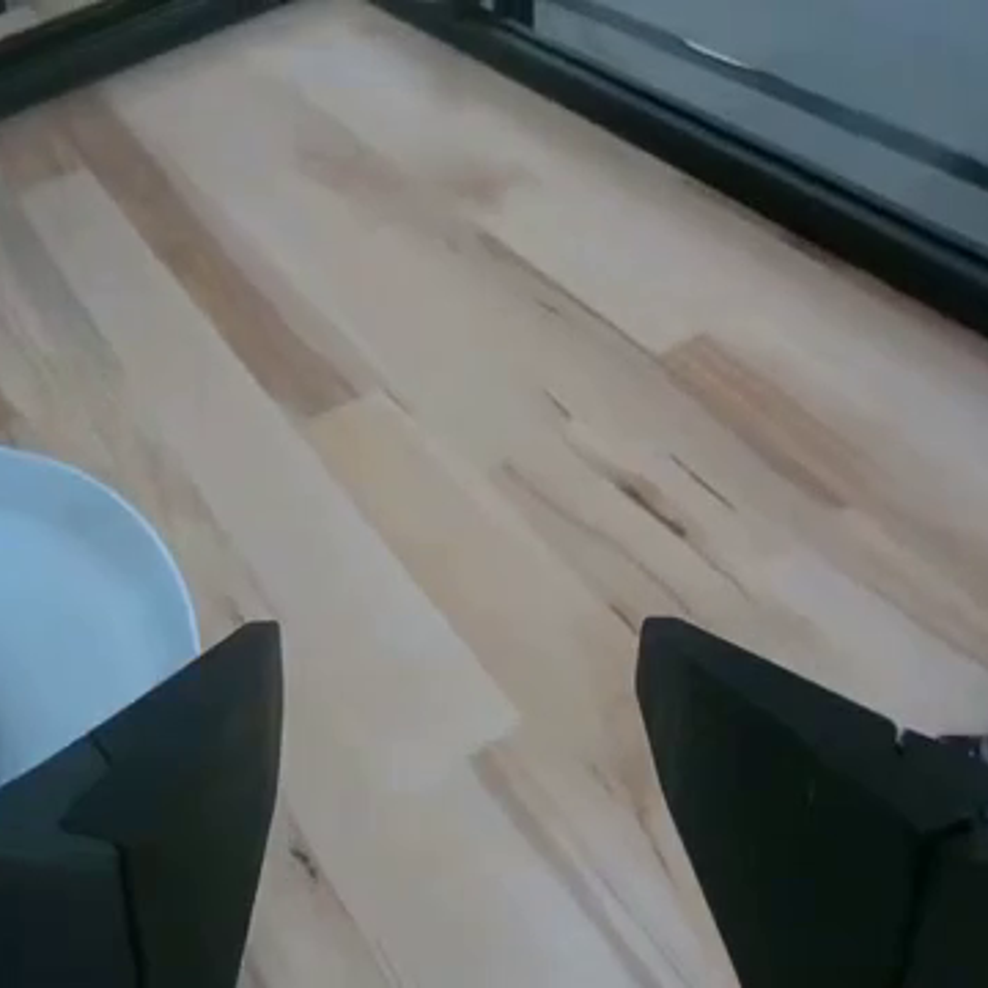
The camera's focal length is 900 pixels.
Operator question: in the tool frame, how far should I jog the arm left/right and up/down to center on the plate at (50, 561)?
left 0.13 metres, down 0.08 metres
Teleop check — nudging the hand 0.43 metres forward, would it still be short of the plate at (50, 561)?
no
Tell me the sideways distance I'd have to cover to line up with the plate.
left 0.13 metres
